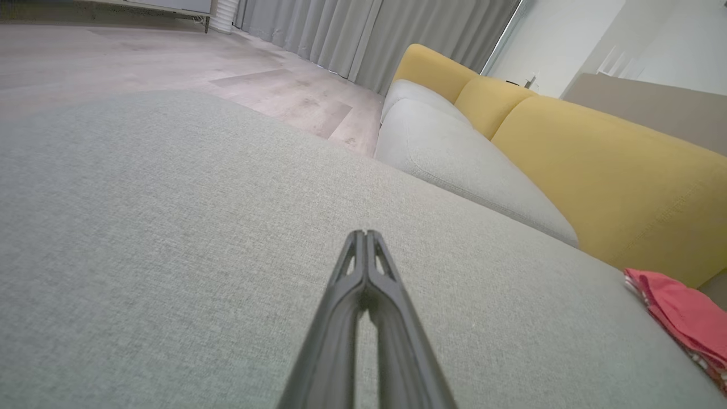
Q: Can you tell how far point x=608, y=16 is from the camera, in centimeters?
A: Around 148.8 cm.
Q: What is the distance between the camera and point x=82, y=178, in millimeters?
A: Around 194 mm.
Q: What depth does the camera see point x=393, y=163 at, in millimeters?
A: Around 761 mm.
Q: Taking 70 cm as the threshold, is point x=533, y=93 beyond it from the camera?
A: Yes.
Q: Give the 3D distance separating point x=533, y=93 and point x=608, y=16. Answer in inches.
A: Around 24.8 in.
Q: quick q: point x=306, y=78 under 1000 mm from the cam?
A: No.
